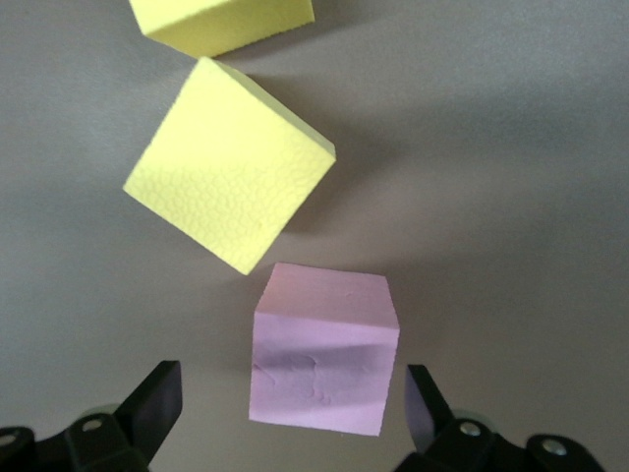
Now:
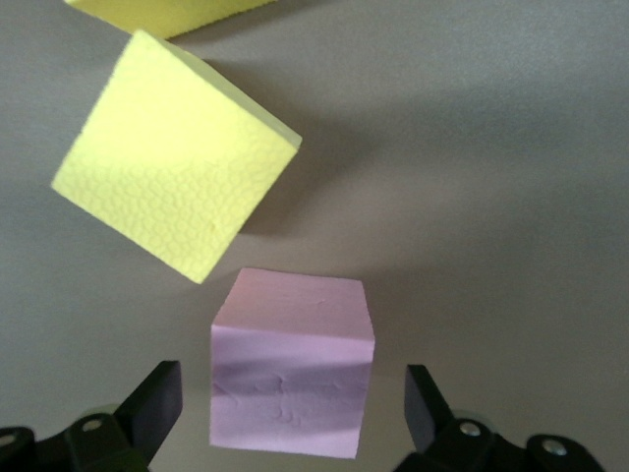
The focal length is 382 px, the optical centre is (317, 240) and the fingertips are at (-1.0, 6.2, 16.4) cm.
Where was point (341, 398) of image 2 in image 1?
[368, 381]
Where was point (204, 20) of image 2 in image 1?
[249, 40]
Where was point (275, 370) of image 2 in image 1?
[309, 353]
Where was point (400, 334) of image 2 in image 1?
[421, 326]
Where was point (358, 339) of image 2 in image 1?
[384, 328]
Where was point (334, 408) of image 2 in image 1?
[361, 389]
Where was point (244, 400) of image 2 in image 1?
[280, 380]
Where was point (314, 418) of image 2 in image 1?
[343, 398]
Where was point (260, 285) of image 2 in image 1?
[294, 278]
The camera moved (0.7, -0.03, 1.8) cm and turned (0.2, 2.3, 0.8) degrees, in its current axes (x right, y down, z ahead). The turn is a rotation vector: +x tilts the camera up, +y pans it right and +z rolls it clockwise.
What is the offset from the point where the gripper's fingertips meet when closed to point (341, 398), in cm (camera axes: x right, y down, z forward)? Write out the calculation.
Same point in image 1: (368, 381)
Lens distortion: small
Without the rotation = (368, 381) rotated by (-0.2, -2.3, -0.8) degrees = (354, 381)
Disparity in y = 381 - 398 = -17 px
Pixels from centre = 381 - 240 = 141 px
Depth = (focal length * move down - pixels from centre * move ahead) / disparity = (382 * (-0.03) - 141 * 1.8) / (-17) = (-11.46 - 253.8) / (-17) = -265.26 / (-17) = 15.6 cm
Right of the camera = (x - centre x) * depth / focal length = (341 - 317) * 15.6 / 382 = 1.0 cm
Down from the camera = (y - centre y) * depth / focal length = (398 - 240) * 15.6 / 382 = 6.5 cm
From the fingertips = (right, down, depth) - fingertips = (1.0, 6.5, 15.6) - (-1.0, 6.2, 16.4) = (2.0, 0.3, -0.8) cm
Between the fingers? maybe
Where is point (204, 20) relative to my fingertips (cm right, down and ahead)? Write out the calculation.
Same point in image 1: (249, 40)
Lens distortion: small
Without the rotation = (249, 40) rotated by (-0.2, -2.3, -0.8) degrees = (230, 41)
Disparity in x = 230 - 204 = 26 px
Pixels from centre = 230 - 317 = -87 px
Depth = (focal length * move right - pixels from centre * move ahead) / disparity = (382 * 0.7 - (-87) * 1.8) / 26 = (267.4 - (-156.6)) / 26 = 424 / 26 = 16.3 cm
Right of the camera = (x - centre x) * depth / focal length = (204 - 317) * 16.3 / 382 = -4.8 cm
Down from the camera = (y - centre y) * depth / focal length = (20 - 240) * 16.3 / 382 = -9.4 cm
From the fingertips = (right, down, depth) - fingertips = (-4.8, -9.4, 16.3) - (-1.0, 6.2, 16.4) = (-3.8, -15.6, -0.1) cm
Between the fingers? no
